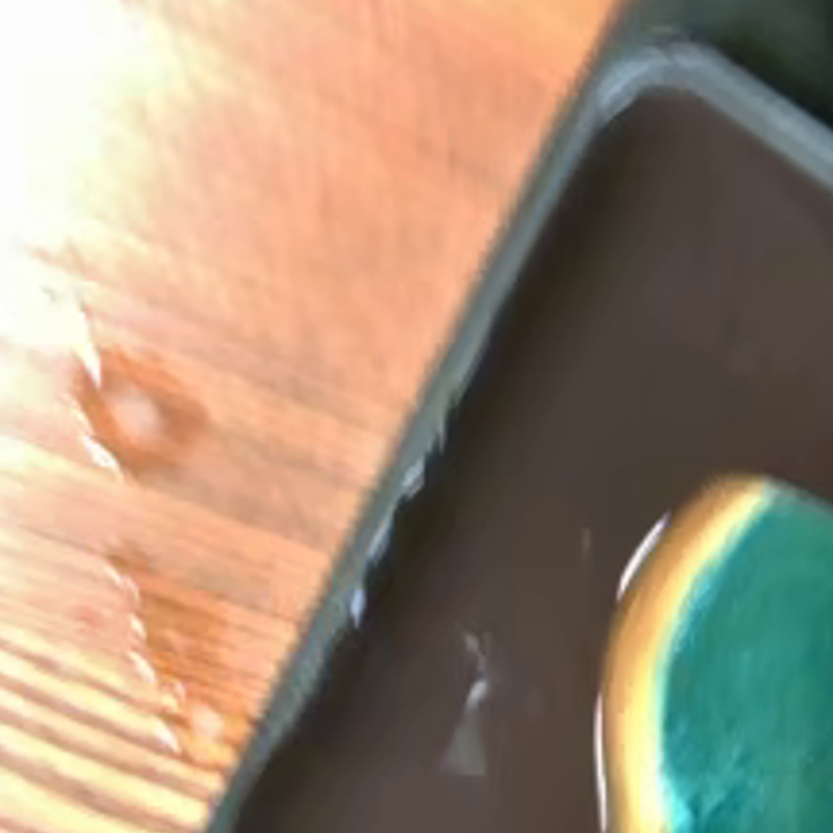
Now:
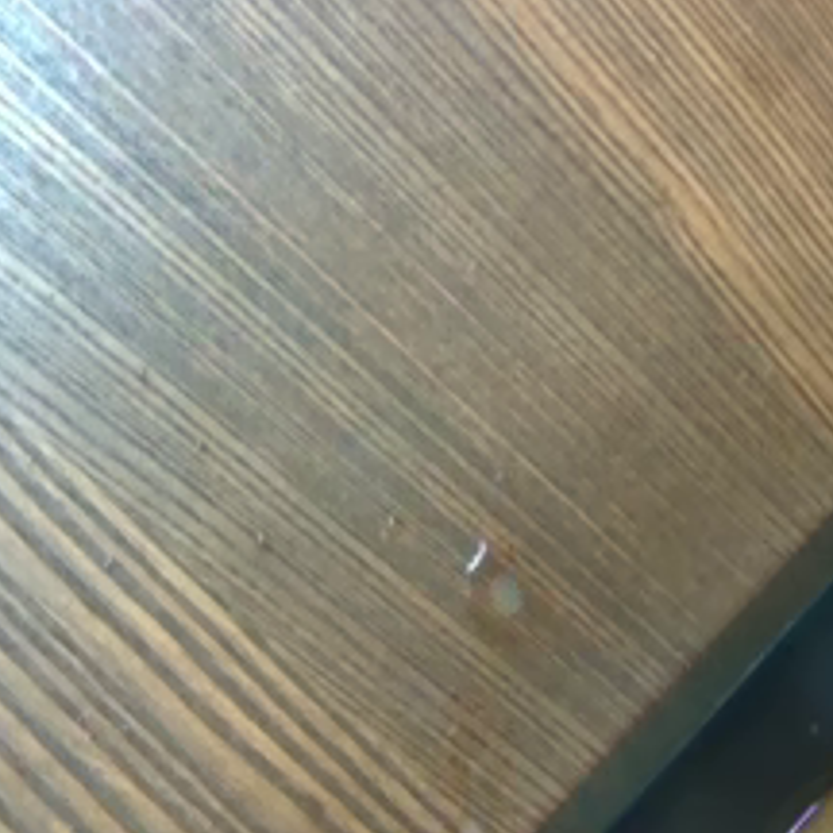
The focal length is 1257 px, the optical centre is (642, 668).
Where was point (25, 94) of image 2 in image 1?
out of view
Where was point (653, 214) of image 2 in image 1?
out of view
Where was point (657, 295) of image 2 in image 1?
out of view
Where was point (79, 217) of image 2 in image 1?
out of view
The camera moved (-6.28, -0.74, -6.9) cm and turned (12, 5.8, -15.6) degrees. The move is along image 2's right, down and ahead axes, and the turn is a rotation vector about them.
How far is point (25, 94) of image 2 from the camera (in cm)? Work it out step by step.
In image 1: out of view, so can't triangulate
Estimated depth: about 22.5 cm
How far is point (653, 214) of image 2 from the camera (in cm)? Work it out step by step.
In image 1: out of view, so can't triangulate
Estimated depth: about 26.9 cm
